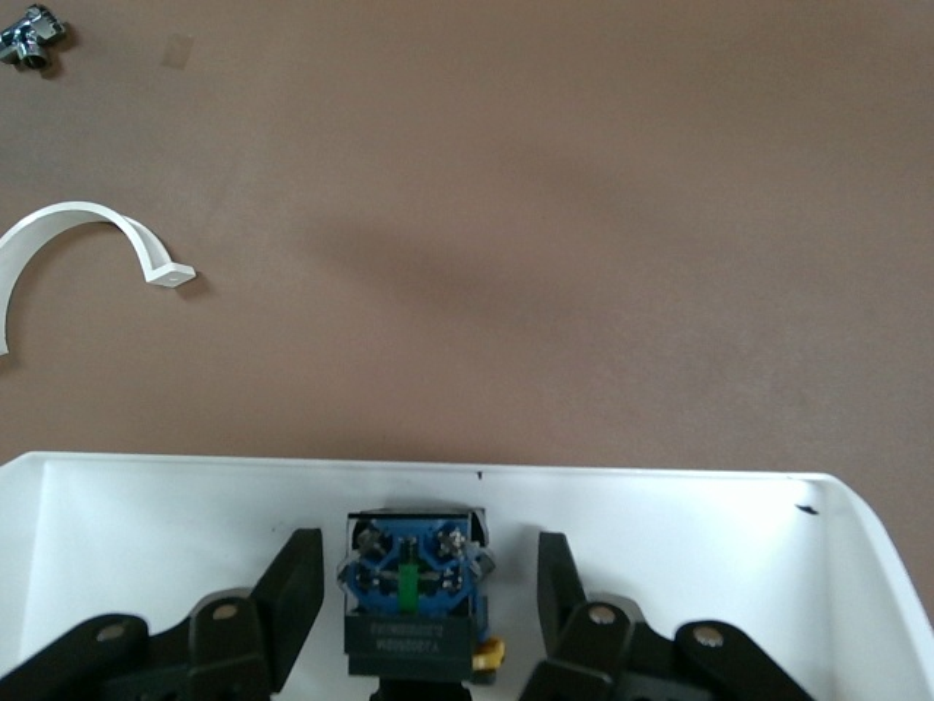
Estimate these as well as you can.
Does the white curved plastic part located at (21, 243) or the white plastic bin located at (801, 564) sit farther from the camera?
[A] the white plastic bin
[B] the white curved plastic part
[B]
